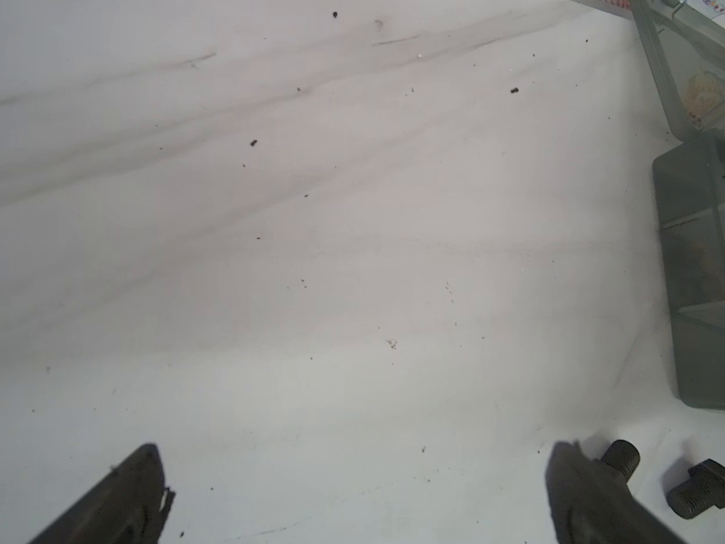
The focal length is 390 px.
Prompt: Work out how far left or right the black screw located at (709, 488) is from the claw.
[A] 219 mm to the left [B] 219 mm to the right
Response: [B]

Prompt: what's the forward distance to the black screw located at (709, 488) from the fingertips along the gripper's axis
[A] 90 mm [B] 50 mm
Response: [A]

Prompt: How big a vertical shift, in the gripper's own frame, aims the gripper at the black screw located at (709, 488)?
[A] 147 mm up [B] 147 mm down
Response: [B]

